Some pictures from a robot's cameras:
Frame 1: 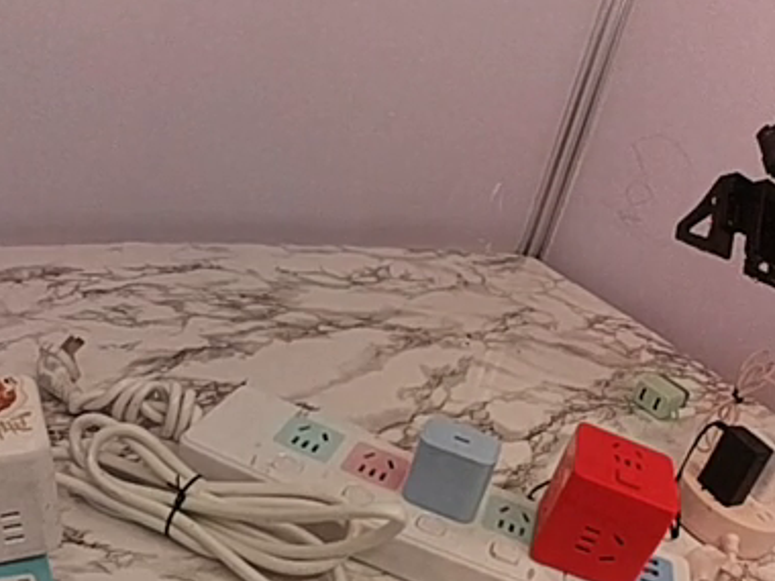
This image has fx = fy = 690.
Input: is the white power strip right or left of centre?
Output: left
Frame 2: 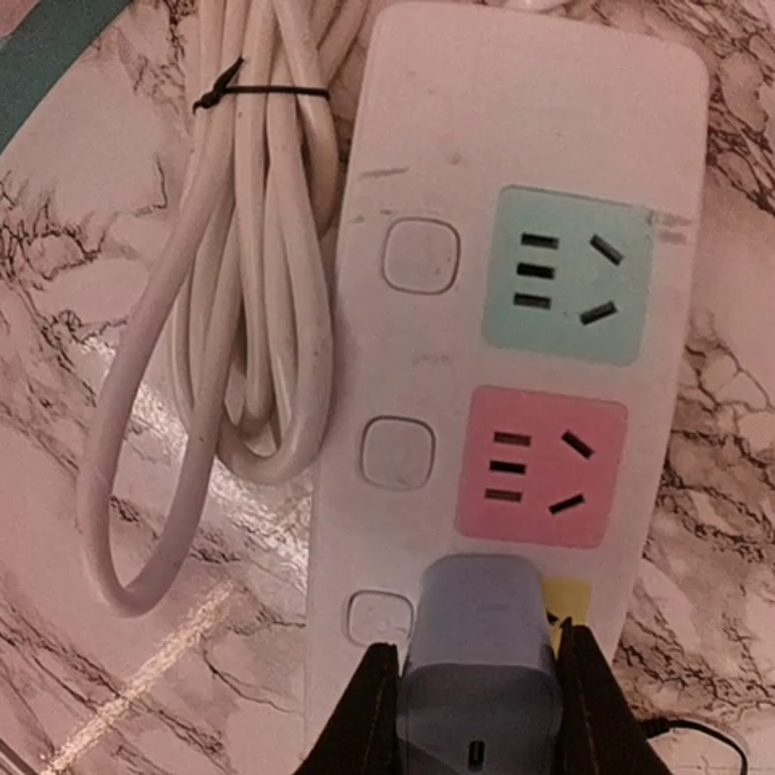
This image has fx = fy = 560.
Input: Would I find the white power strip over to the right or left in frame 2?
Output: right
